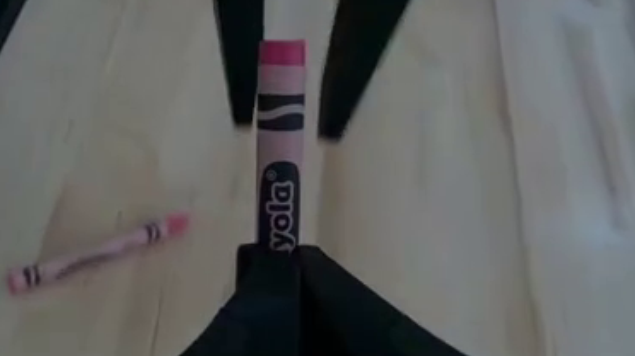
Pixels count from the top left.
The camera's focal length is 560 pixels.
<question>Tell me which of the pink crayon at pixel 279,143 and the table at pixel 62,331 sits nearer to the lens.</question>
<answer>the pink crayon</answer>
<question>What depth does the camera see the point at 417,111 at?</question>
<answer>15.3 in</answer>
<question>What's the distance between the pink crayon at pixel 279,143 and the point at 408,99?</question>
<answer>11.9 in</answer>
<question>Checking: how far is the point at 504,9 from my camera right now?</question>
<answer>18.9 in</answer>
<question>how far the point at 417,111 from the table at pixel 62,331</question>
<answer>10.3 in</answer>
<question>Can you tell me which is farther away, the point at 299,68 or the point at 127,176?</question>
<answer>the point at 127,176</answer>
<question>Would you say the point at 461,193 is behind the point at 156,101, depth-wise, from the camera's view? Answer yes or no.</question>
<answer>yes</answer>
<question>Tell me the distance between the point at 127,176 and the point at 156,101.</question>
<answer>2.1 in</answer>
